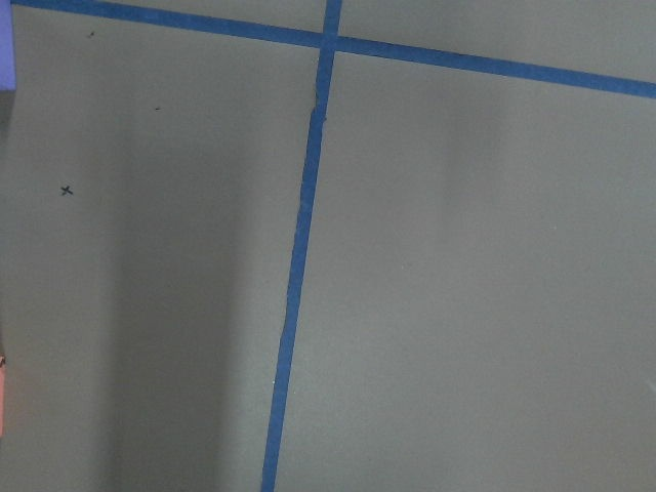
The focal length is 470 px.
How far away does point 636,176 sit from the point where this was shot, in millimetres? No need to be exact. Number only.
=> 340
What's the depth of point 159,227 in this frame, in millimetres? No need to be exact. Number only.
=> 332
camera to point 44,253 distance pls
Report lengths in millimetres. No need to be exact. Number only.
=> 331
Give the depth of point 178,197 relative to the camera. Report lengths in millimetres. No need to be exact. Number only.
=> 331
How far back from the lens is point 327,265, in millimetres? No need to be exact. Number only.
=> 339
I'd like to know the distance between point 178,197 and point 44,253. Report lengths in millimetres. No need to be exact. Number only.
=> 102
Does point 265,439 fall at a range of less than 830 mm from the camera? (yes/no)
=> yes
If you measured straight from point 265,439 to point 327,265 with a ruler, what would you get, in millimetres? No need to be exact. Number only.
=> 136
